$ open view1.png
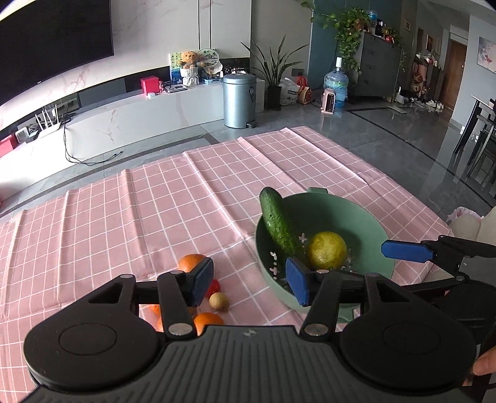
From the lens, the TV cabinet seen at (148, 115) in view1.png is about 1.46 meters away.
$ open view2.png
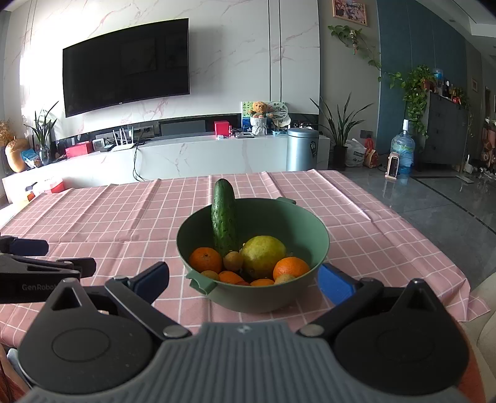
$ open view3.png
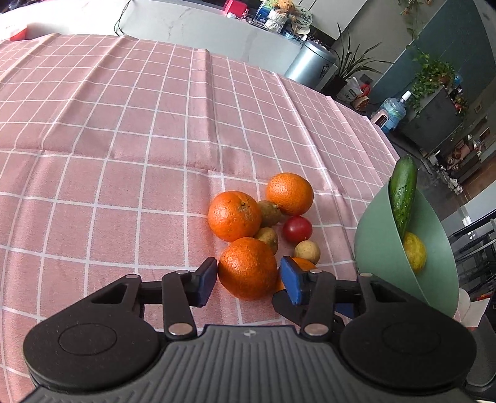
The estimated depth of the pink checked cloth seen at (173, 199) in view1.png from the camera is 0.46 meters.
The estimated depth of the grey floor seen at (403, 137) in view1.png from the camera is 1.86 meters.
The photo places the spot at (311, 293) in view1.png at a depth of 0.10 meters.
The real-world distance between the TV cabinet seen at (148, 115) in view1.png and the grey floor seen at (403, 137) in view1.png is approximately 2.30 meters.
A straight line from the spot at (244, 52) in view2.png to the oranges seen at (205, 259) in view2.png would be 1.98 meters long.
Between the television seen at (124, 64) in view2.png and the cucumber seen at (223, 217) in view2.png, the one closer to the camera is the cucumber.
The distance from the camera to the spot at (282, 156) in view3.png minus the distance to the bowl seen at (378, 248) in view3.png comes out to 0.10 meters.
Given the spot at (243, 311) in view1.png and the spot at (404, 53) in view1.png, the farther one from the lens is the spot at (404, 53) in view1.png.
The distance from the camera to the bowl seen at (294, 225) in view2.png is 0.35 meters.
